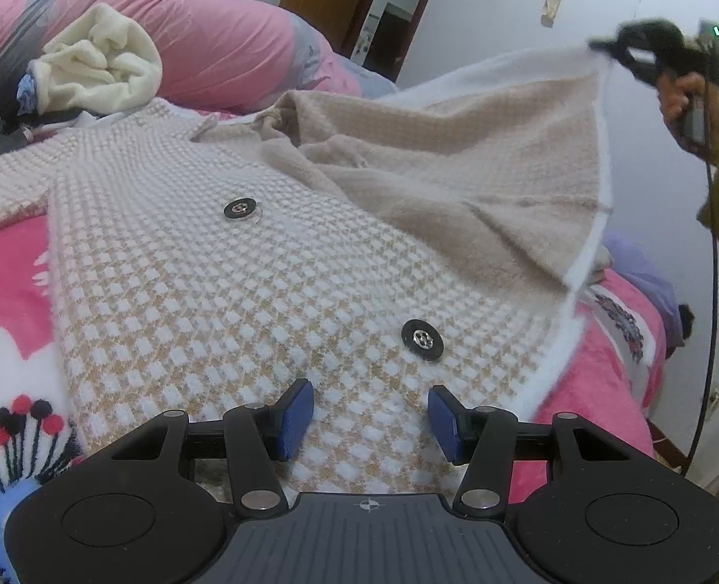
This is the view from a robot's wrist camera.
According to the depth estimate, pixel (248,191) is 12.5 inches from the camera.
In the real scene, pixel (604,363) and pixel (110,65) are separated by 28.7 inches, point to point.
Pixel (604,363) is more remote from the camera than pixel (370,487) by 4.7 inches.
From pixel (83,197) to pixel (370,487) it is 10.7 inches.
